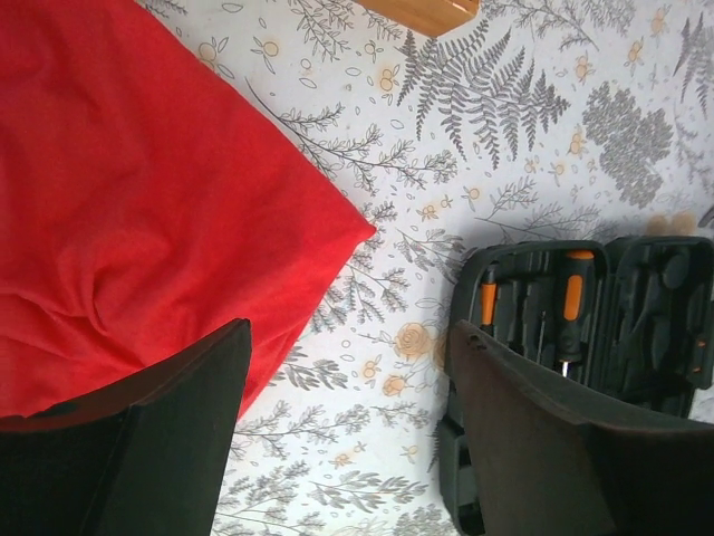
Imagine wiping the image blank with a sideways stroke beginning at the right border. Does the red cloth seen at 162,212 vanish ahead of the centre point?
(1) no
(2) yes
(1) no
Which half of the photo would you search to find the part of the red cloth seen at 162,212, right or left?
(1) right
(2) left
(2) left
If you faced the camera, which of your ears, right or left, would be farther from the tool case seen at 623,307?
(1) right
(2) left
(1) right
